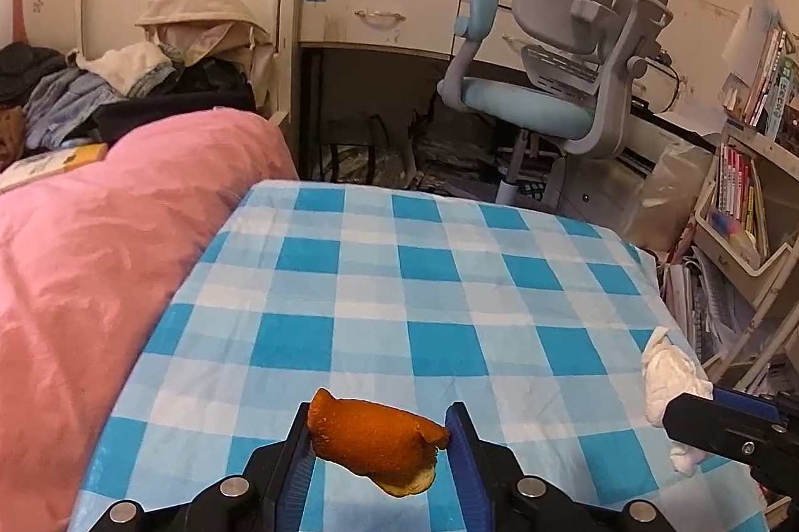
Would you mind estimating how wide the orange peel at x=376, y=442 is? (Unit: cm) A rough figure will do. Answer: approx. 2 centimetres
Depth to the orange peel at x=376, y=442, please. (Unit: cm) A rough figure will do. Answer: approx. 11 centimetres
